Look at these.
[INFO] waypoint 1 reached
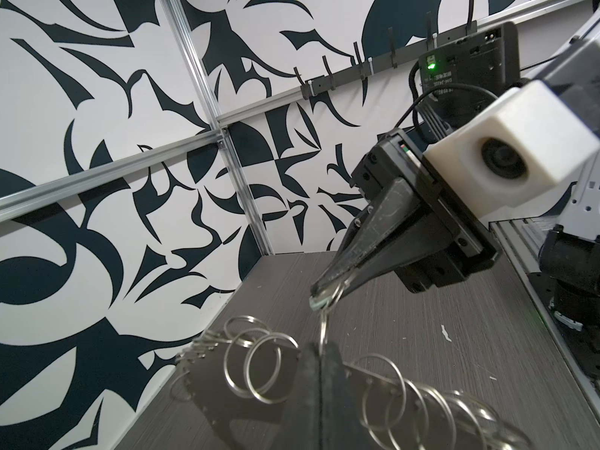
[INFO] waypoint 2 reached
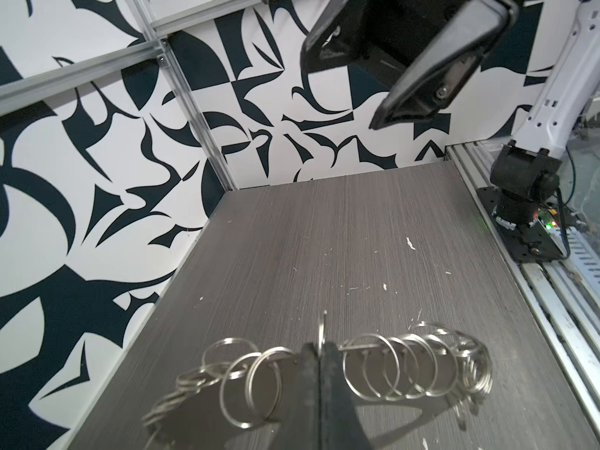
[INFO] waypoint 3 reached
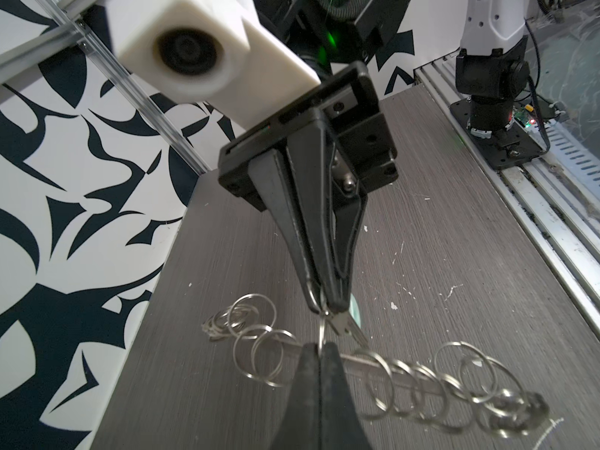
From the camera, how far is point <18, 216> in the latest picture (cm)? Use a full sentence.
Seen from the camera, point <18, 216> in the latest picture lies at a depth of 46.6 cm.
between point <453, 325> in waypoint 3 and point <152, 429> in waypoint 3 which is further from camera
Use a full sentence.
Between point <453, 325> in waypoint 3 and point <152, 429> in waypoint 3, the more distant from the lens is point <152, 429> in waypoint 3.
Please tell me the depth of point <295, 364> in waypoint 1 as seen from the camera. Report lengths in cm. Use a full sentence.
The camera sees point <295, 364> in waypoint 1 at a depth of 9.2 cm.
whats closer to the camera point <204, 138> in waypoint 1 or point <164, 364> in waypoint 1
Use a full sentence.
From the camera's viewpoint, the closer of point <204, 138> in waypoint 1 and point <164, 364> in waypoint 1 is point <164, 364> in waypoint 1.
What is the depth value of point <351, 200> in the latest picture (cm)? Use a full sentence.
The depth of point <351, 200> in the latest picture is 14.6 cm.
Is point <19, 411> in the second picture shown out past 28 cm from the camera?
yes
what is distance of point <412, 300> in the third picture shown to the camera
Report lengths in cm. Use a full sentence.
The distance between the lens and point <412, 300> in the third picture shown is 33.8 cm.
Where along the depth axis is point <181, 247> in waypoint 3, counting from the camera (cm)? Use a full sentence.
In camera coordinates, point <181, 247> in waypoint 3 has a depth of 65.9 cm.
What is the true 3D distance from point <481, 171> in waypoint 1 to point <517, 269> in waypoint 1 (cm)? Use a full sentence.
The estimated distance from point <517, 269> in waypoint 1 to point <481, 171> in waypoint 1 is 55.9 cm.
